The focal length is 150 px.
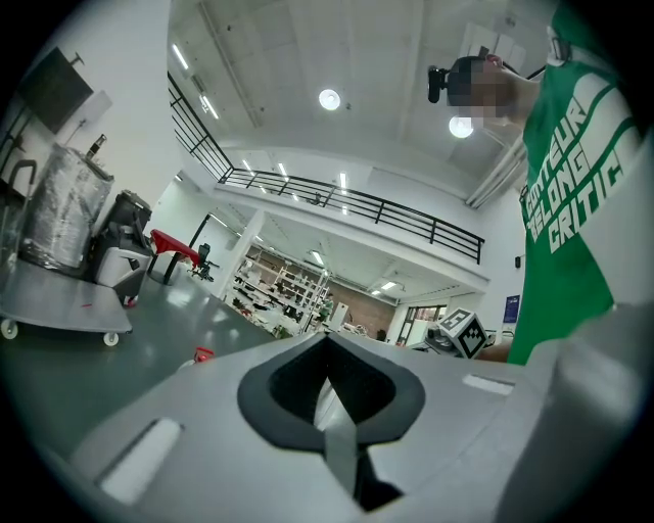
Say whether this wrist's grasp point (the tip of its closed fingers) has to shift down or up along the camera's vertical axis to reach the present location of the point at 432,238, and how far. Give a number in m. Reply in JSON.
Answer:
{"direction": "up", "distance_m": 0.530}

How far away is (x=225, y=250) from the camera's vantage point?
768.8cm

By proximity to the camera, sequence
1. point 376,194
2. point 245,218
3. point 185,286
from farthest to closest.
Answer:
point 245,218 > point 376,194 > point 185,286

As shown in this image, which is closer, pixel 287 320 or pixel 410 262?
pixel 410 262

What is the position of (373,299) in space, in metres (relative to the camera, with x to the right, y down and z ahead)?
(2.346, 1.925, 7.230)

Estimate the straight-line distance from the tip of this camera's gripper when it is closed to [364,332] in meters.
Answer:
5.24

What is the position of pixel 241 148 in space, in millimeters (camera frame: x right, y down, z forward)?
(-3303, -4434, 4910)

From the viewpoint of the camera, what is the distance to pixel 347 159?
4066 mm

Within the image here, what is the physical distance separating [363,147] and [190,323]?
557.2 cm

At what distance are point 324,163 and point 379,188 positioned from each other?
3.21 meters

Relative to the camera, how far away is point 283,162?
654.6cm

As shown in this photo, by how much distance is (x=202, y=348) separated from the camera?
0.69m

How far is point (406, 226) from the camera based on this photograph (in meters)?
3.17

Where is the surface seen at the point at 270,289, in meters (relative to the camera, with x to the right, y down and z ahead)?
(-1.220, 0.652, 3.306)

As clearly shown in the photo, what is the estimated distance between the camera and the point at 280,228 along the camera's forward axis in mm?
5121

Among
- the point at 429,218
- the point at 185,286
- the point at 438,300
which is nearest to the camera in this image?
the point at 185,286

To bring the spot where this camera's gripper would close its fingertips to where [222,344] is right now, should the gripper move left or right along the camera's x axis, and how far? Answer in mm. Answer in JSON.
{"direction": "left", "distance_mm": 1274}

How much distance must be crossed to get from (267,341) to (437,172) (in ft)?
19.02

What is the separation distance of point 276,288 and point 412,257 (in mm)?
2791

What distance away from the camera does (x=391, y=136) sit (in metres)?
3.77

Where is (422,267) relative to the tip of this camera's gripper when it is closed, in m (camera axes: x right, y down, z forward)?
(1.865, 0.077, 2.588)

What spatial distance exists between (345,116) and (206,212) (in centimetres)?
627.1

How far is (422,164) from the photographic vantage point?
355.7cm

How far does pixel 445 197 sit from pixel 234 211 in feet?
23.49

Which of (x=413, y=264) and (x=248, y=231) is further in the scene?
(x=248, y=231)

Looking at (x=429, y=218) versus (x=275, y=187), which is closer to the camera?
(x=429, y=218)

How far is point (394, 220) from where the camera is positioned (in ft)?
10.65
